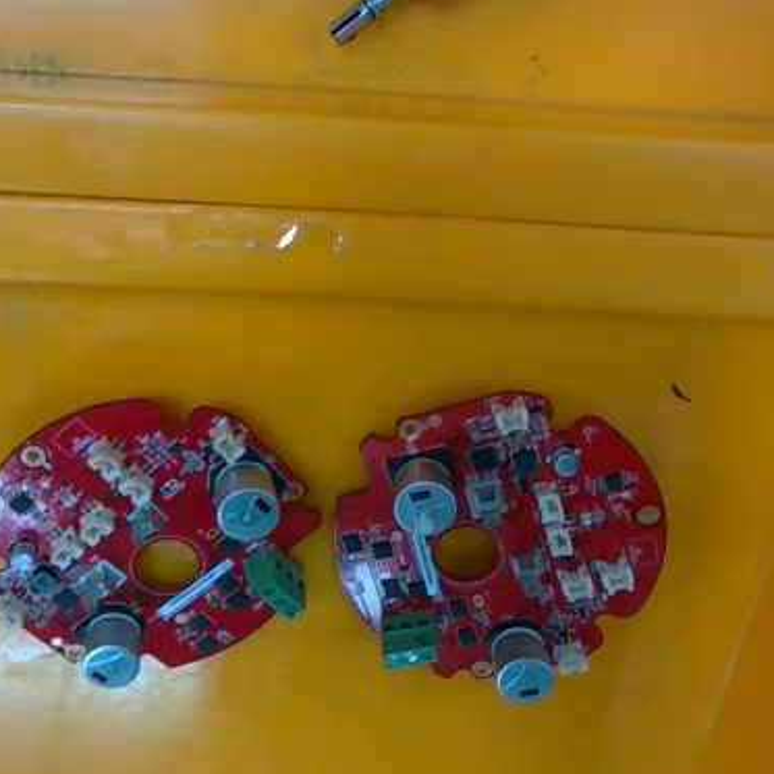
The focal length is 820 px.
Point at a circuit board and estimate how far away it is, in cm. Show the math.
Location: (582, 526)
Edge pixels: (335, 534), (665, 534)
Size in the image = 665 - 335 = 330 px
True size ~ 9.2 cm
Distance = focal length * true size / size in the image = 820 * 9.2 / 330 = 22.9 cm
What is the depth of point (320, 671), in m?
0.26
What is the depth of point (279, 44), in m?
0.19
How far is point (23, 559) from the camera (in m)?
0.23
